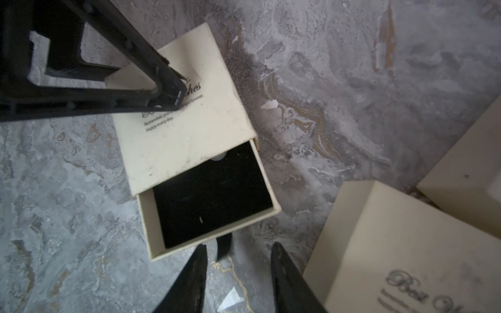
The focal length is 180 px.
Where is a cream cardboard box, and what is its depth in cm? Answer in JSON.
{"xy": [201, 197], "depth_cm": 12.6}
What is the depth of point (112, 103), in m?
0.082
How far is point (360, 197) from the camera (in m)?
0.090
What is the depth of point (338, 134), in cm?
12.4
